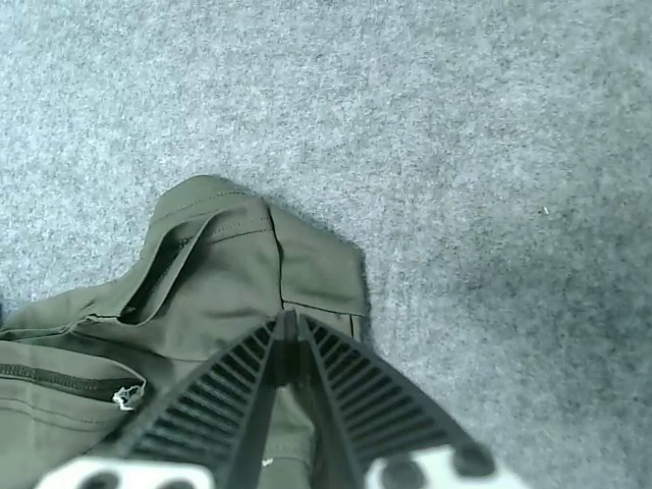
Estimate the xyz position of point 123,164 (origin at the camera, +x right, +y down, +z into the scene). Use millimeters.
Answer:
(-128, -52, 295)

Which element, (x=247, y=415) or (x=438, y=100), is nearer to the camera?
(x=247, y=415)

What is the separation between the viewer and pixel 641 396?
0.622 feet

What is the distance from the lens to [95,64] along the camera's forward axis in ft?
1.05

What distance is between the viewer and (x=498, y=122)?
9.03 inches

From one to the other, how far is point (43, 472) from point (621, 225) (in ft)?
1.01

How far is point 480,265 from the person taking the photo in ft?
0.72

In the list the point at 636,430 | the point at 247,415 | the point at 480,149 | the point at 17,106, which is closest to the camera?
the point at 247,415

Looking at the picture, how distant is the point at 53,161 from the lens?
313 mm

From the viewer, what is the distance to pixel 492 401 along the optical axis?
0.674 feet

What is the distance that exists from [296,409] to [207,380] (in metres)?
0.12

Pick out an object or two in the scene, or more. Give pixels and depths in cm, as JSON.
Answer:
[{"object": "olive shirt", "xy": [225, 276], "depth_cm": 24.5}]

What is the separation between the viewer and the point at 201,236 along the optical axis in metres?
0.25

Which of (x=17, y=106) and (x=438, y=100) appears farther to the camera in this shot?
(x=17, y=106)

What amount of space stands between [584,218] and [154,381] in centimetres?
22.9

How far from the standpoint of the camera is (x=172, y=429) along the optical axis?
3.41 inches

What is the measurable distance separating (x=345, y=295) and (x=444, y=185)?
2.92 inches

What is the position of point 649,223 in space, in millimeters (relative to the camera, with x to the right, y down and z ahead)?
(142, -10, 201)
